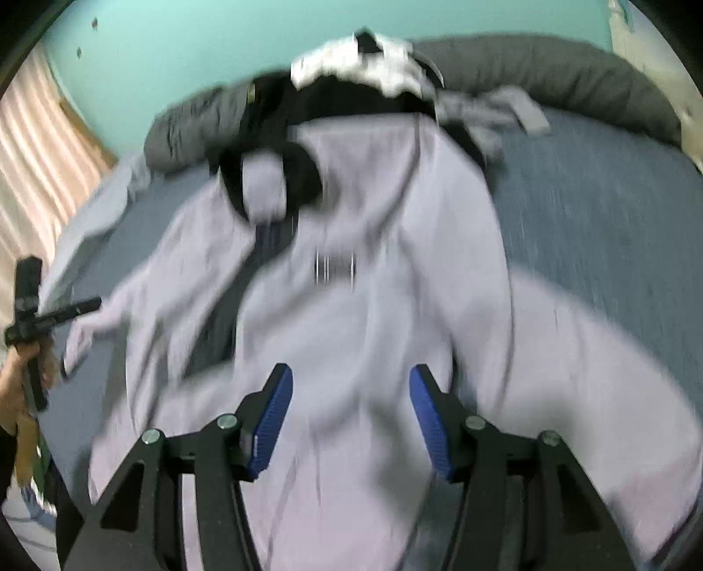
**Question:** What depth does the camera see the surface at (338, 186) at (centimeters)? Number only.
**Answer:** 31.7

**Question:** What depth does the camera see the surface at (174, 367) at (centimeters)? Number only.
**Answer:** 29.5

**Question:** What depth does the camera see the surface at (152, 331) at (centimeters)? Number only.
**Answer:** 33.8

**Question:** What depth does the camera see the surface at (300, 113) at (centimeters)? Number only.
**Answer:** 31.6

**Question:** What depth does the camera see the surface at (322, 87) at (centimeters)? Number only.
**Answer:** 32.3

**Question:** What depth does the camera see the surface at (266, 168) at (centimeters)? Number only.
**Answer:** 33.0

